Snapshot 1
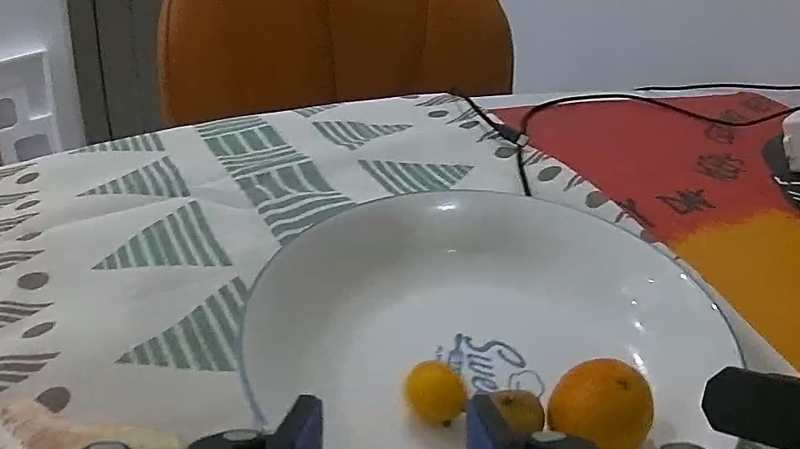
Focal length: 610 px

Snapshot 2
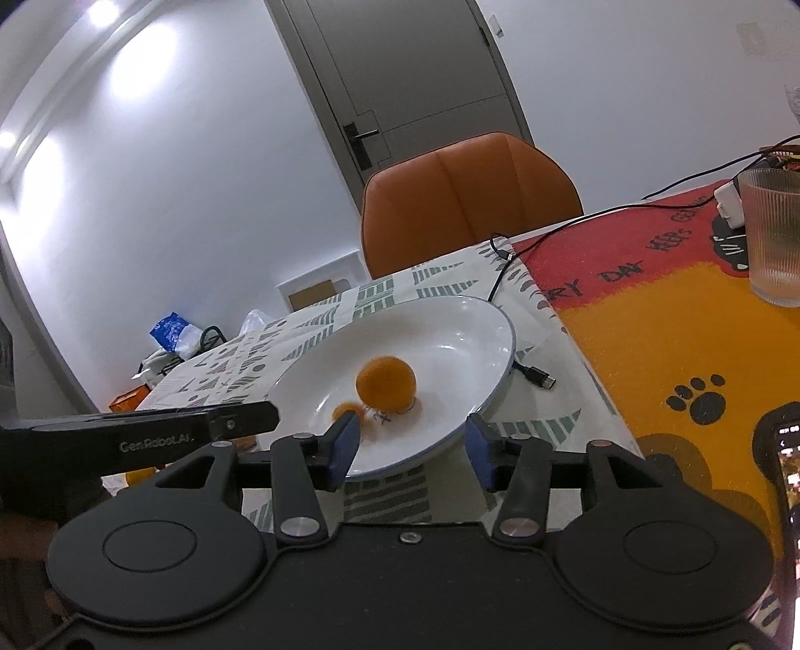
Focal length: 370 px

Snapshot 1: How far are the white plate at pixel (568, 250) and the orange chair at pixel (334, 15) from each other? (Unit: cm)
about 57.0 cm
